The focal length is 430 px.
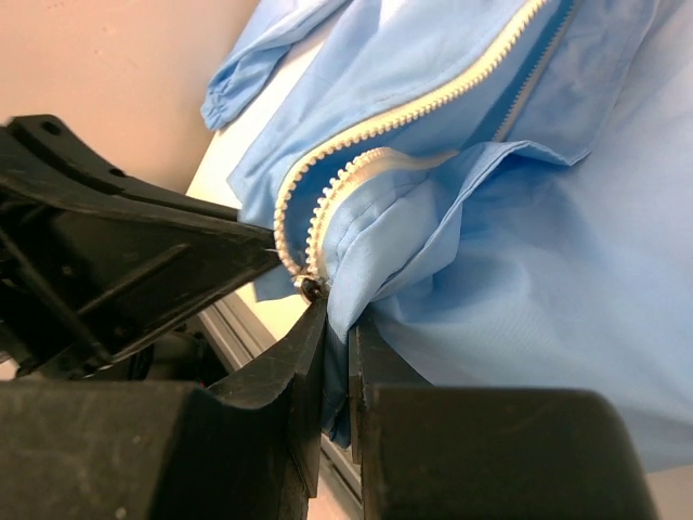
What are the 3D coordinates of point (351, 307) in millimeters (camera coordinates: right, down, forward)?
(-1, 14, 120)

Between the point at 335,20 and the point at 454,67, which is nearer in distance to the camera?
the point at 454,67

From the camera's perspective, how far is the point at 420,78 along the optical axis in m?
0.160

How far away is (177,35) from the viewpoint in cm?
57.8

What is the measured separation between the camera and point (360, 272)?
0.122m

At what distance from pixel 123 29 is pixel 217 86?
0.419ft

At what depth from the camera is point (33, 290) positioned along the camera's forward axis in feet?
0.509

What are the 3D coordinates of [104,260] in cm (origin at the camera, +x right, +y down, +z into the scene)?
(-9.7, 0.1, 16.2)

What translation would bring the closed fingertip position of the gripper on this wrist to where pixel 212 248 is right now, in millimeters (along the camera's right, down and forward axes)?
(-50, -22, 15)

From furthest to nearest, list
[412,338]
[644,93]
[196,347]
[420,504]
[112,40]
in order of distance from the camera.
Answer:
[112,40] > [196,347] > [644,93] > [412,338] > [420,504]

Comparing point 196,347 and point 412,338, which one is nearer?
point 412,338

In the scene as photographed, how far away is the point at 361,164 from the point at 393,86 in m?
0.046

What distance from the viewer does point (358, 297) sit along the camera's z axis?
12.0 centimetres

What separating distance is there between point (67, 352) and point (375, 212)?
0.128 metres

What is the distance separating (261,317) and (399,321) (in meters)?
0.296

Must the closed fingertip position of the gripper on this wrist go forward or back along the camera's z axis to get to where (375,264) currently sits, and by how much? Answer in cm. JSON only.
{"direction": "back", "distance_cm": 2.5}

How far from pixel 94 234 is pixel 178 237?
31mm

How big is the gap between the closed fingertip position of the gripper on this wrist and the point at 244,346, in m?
0.301

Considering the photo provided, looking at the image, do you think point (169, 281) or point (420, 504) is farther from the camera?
point (169, 281)

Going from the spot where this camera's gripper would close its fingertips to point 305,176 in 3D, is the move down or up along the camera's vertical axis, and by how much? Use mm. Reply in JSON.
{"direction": "up", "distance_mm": 48}

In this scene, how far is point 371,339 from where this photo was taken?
0.341 ft

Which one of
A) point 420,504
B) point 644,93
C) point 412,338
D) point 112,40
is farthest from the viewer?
point 112,40

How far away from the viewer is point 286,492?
0.068m

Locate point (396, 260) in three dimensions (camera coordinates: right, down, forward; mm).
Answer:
(13, 1, 133)

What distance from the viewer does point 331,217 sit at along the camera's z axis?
0.434ft

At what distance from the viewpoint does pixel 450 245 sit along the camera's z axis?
0.529ft

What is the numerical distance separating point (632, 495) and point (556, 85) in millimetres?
237
